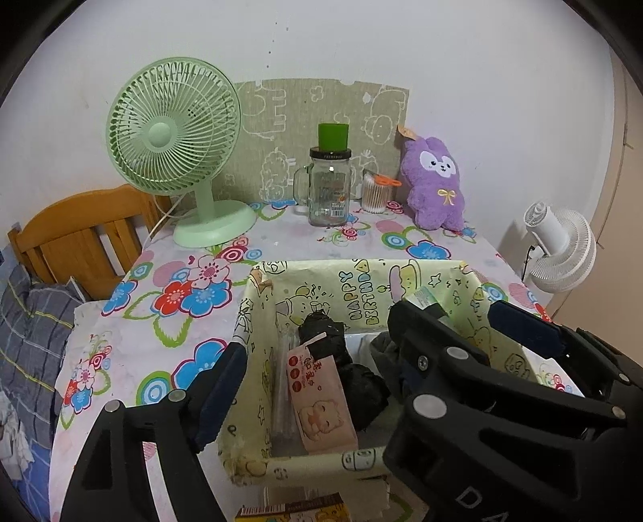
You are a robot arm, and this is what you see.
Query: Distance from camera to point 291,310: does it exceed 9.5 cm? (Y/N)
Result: Y
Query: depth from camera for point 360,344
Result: Roughly 23.6 cm
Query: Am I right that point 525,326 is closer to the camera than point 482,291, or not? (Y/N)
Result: Y
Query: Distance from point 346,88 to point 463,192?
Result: Roughly 41.5 cm
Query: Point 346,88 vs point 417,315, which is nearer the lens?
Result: Point 417,315
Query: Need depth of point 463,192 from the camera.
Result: Roughly 57.7 cm
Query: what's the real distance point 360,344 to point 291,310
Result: Roughly 7.5 cm
